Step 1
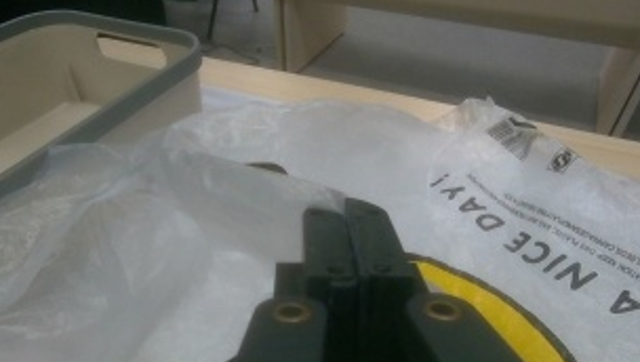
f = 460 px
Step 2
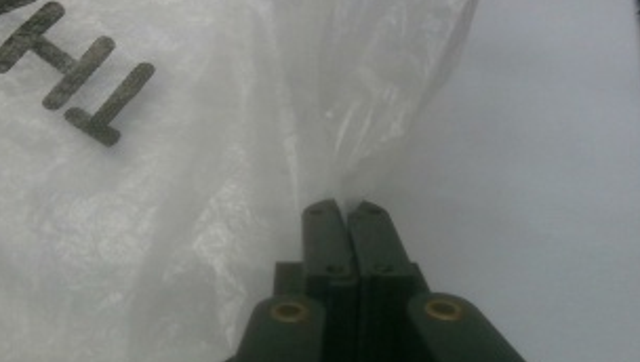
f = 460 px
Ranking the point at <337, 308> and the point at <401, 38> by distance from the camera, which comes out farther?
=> The point at <401, 38>
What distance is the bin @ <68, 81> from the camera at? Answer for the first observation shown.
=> Approx. 44.7 cm
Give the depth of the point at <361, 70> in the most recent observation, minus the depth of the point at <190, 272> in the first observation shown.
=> -13.4 cm
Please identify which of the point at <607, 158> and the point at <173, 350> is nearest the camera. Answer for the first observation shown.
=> The point at <173, 350>
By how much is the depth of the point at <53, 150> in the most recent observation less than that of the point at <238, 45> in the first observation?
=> 209.6 cm
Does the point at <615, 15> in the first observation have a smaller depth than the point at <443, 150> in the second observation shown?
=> No
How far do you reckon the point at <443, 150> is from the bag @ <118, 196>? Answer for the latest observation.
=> Approx. 9.8 cm
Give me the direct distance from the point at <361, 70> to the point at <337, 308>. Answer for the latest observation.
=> Approx. 8.1 cm
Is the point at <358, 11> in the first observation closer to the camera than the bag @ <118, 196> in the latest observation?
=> No
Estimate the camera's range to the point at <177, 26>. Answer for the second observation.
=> Approx. 15.2 cm
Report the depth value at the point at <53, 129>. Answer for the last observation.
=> Approx. 13.6 cm
